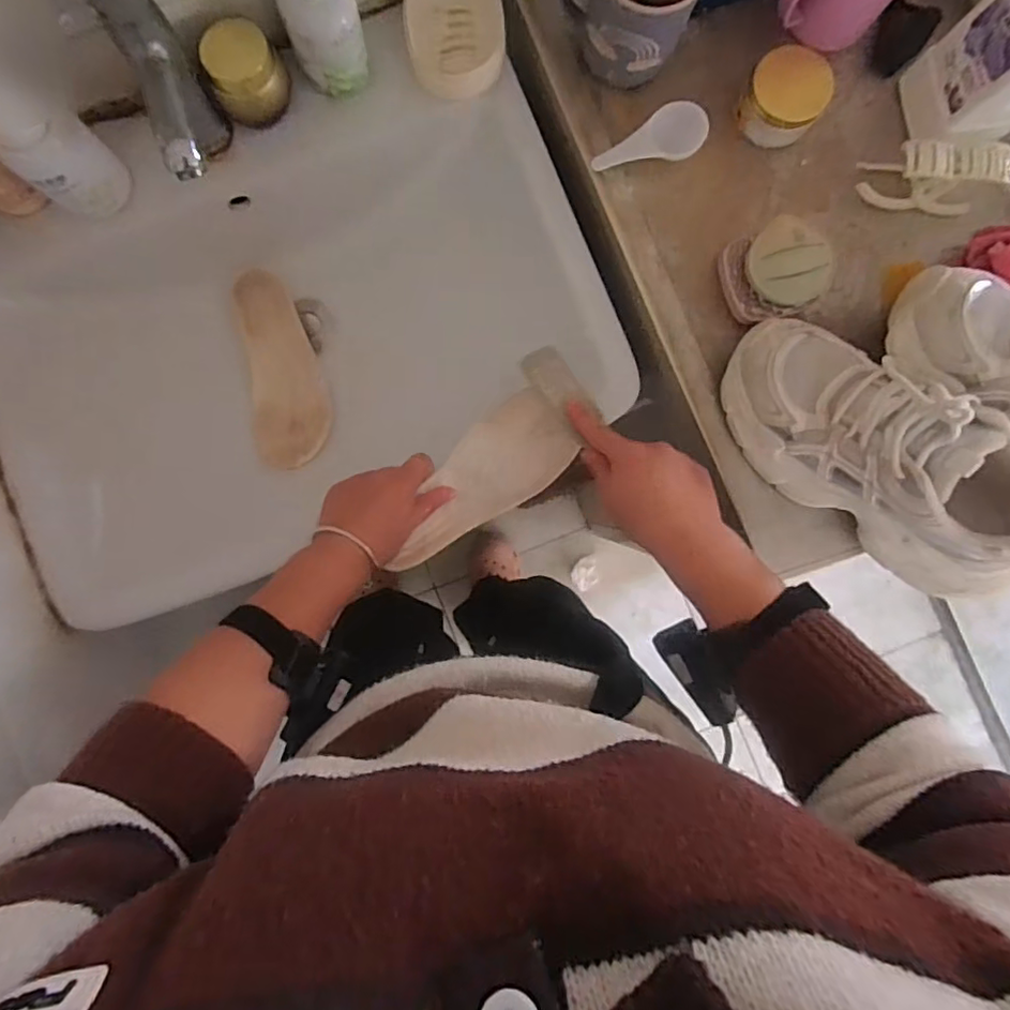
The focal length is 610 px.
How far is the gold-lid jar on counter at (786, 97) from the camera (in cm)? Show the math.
Endpoints: (786, 44), (786, 147)
True size: about 9.0 cm
Size in pixels = 147 - 44 = 103 px
Distance from the camera = focal length * true size / size in pixels = 610 * 9.0 / 103 = 53.3 cm
